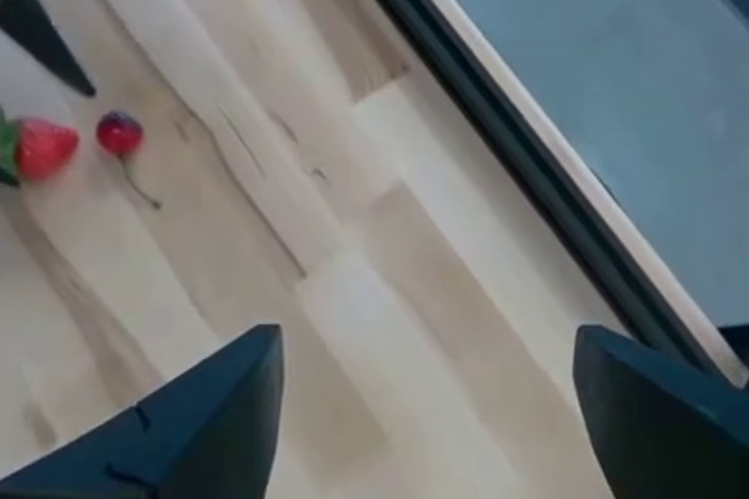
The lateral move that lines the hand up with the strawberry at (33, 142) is 18.6 cm to the left.
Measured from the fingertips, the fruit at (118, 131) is 27.2 cm away.
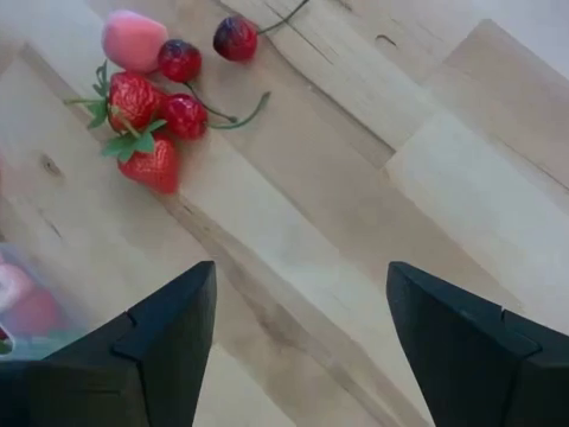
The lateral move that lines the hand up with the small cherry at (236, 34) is 3.0 cm to the left.
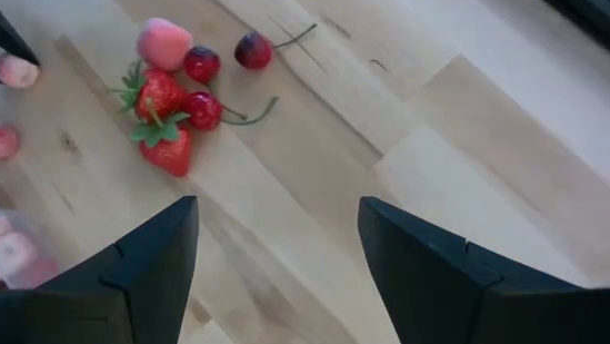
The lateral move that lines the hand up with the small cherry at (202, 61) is 4.2 cm to the left.
